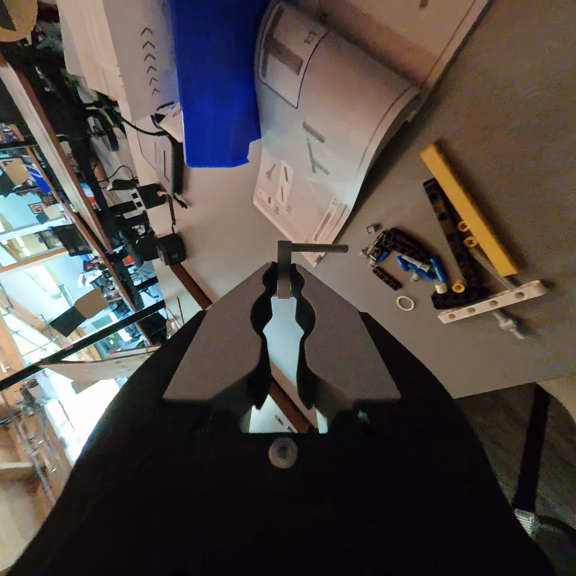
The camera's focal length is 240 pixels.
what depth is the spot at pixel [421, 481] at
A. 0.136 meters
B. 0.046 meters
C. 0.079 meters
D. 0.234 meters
B. 0.046 meters
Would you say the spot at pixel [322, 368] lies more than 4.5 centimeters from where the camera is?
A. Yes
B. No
A. Yes
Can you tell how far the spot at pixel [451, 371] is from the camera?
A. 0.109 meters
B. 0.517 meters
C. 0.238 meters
C. 0.238 meters
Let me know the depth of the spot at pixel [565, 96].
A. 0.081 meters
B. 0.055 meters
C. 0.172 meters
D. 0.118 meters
D. 0.118 meters
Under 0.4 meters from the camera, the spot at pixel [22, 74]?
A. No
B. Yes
A. No
